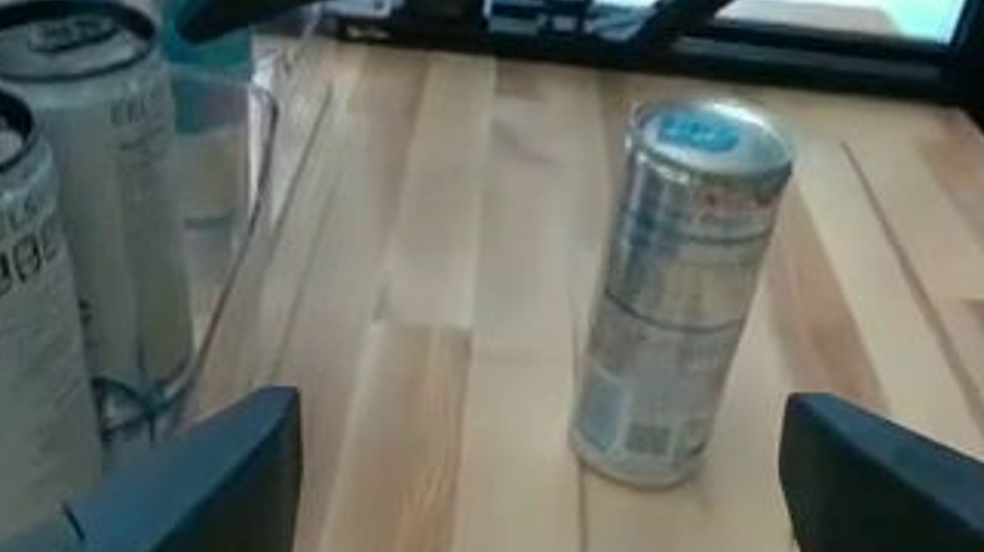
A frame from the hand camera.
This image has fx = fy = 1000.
Question: How far left or right should I steer the arm to line up with the mid-table can in centimetres? Leave out the unit. Count right as positive.
Answer: 6.0

Question: Report the distance the mid-table can lies ahead of the fingertips along the gripper's heading. (Unit: centimetres) Leave out the unit.
Answer: 20.3

